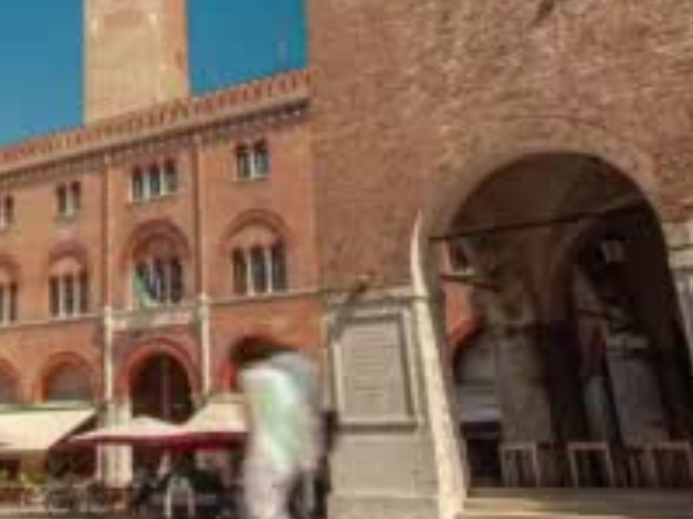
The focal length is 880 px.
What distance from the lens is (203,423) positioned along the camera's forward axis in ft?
67.9

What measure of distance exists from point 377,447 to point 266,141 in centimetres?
1919

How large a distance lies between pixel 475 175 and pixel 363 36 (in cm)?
299

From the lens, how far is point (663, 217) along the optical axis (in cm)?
1259

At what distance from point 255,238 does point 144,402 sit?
24.0 ft

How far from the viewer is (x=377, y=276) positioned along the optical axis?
45.5 ft

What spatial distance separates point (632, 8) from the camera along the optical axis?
13.0 m

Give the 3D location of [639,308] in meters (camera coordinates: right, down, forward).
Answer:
(5.33, 0.82, 19.72)

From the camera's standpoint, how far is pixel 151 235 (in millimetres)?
32234

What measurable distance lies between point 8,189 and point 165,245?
815 cm

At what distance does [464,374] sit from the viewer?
29.6m

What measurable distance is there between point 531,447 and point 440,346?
4.35 metres

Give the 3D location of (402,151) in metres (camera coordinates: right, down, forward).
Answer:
(0.71, -1.69, 14.16)

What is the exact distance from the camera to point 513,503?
13.7 metres

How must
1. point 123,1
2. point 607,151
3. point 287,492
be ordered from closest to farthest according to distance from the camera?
point 287,492
point 607,151
point 123,1

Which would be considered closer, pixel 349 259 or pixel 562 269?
pixel 349 259

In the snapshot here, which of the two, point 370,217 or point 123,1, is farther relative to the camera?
point 123,1

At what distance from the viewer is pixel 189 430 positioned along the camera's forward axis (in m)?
19.8

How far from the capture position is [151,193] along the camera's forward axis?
107ft

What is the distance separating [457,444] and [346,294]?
8.75ft

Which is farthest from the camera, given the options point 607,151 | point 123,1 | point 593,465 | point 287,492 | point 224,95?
point 123,1

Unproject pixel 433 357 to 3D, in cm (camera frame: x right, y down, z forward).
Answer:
(105, 133, 1364)

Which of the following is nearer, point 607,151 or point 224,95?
point 607,151
